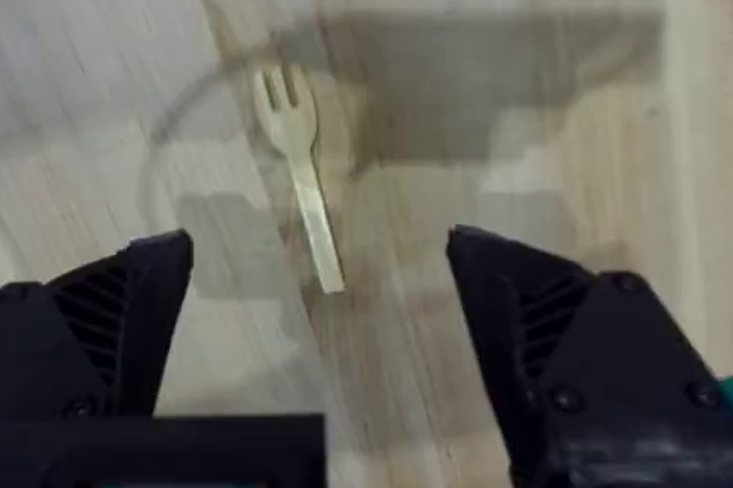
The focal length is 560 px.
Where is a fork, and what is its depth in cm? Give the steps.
Pixel: (281, 90)
Edge pixels: (273, 65), (338, 291)
Span in the image = √((338 - 273)² + (291 - 65)²) = 235 px
True span ≈ 11.3 cm
Depth = focal length · true span / span in the image = 560 · 11.3 / 235 = 26.9 cm
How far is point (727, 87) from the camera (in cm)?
24.5
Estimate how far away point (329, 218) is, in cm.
27.2
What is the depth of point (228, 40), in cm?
24.4
